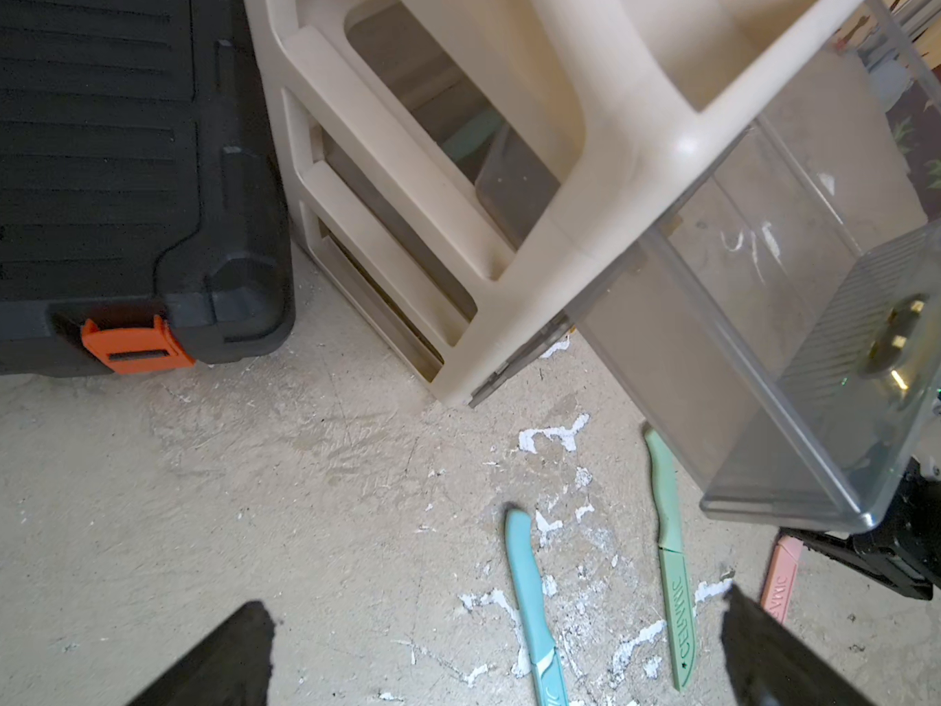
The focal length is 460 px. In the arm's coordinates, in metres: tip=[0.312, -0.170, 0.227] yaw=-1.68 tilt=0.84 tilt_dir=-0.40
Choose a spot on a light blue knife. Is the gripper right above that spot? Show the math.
Light blue knife: at (551, 691)
Where the gripper would land: (398, 562)
Error right in the picture ≈ 0.101 m
Error up in the picture ≈ -0.073 m
Picture right, in the arm's axes = (cos(yaw), sin(yaw)) = (cos(-1.68), sin(-1.68)) = (-0.109, -0.994)
Picture up, in the arm's axes = (-sin(yaw), cos(yaw)) = (0.994, -0.109)
Move = error right × picture right + error up × picture up = 0.101 × (-0.109, -0.994) + (-0.073) × (0.994, -0.109) = (-0.084, -0.092) m
New position = tip + move = (0.312, -0.170) + (-0.084, -0.092) = (0.228, -0.262) m
Distance to move = √((-0.084)² + (-0.092)²) = 0.125 m
Lined up (within 0.02 m)? 0.125 ≥ 0.02, so no
